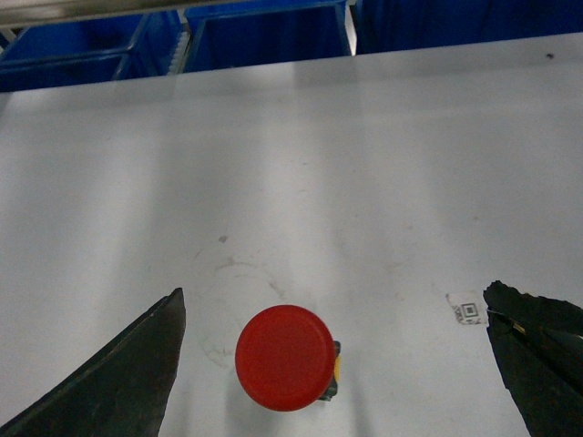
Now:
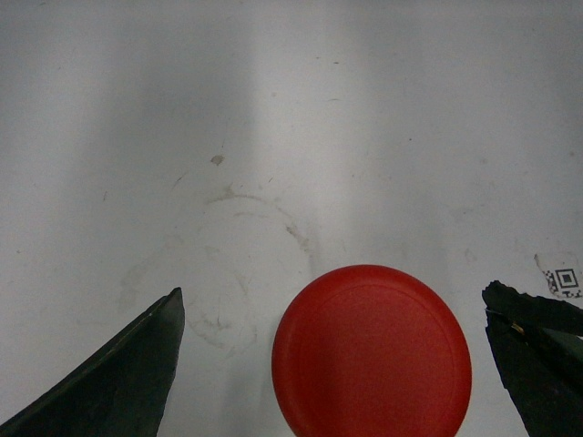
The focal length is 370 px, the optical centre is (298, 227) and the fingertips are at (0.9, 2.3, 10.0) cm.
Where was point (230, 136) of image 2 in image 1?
[232, 221]
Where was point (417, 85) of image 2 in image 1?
[362, 175]
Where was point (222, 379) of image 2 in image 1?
[226, 389]
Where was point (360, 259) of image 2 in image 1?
[320, 303]
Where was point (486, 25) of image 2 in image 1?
[414, 126]
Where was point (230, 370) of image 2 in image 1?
[232, 382]
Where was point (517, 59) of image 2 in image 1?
[435, 150]
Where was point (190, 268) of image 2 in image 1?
[205, 314]
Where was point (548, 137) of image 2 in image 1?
[457, 207]
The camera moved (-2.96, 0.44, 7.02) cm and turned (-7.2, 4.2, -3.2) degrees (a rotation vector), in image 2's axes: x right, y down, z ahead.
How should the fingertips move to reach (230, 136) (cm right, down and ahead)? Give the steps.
In image 1: (232, 221)
Lens distortion: small
Without the rotation = (232, 221) rotated by (7.2, -4.2, 3.2) degrees = (204, 169)
Shift in y = 169 - 136 = 33 px
Pixels from centre = 169 - 227 = -58 px
Depth = (focal length * move down - pixels from centre * move ahead) / shift = (370 * 0.44 - (-58) * 7.02) / 33 = (162.8 - (-407.16)) / 33 = 569.96 / 33 = 17.3 cm
Right of the camera = (x - centre x) * depth / focal length = (230 - 298) * 17.3 / 370 = -3.2 cm
Down from the camera = (y - centre y) * depth / focal length = (136 - 227) * 17.3 / 370 = -4.3 cm
From the fingertips = (right, down, depth) - fingertips = (-3.2, -4.3, 17.3) - (0.9, 2.3, 10.0) = (-4.1, -6.6, 7.3) cm
Is that point where the fingertips would close? no
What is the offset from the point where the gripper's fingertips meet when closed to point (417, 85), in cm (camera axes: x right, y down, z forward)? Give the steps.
In image 1: (362, 175)
Lens distortion: small
Without the rotation = (362, 175) rotated by (7.2, -4.2, 3.2) degrees = (340, 130)
Shift in x = 340 - 417 = -77 px
Pixels from centre = 340 - 298 = 42 px
Depth = (focal length * move right - pixels from centre * move ahead) / shift = (370 * (-2.96) - 42 * 7.02) / (-77) = (-1095.2 - 294.84) / (-77) = -1390.04 / (-77) = 18.1 cm
Right of the camera = (x - centre x) * depth / focal length = (417 - 298) * 18.1 / 370 = 5.8 cm
Down from the camera = (y - centre y) * depth / focal length = (85 - 227) * 18.1 / 370 = -6.9 cm
From the fingertips = (right, down, depth) - fingertips = (5.8, -6.9, 18.1) - (0.9, 2.3, 10.0) = (4.9, -9.2, 8.1) cm
Is that point where the fingertips would close? no
